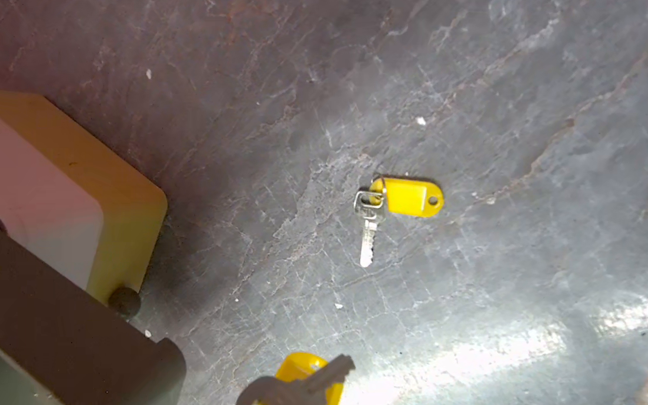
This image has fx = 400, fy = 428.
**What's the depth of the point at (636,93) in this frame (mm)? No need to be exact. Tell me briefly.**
Estimated at 239 mm.

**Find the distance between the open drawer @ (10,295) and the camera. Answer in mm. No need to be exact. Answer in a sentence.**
I'd say 172 mm.

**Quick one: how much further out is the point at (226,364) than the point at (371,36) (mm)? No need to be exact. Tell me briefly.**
By about 78 mm.

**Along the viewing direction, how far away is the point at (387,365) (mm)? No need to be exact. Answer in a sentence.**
I'd estimate 303 mm.

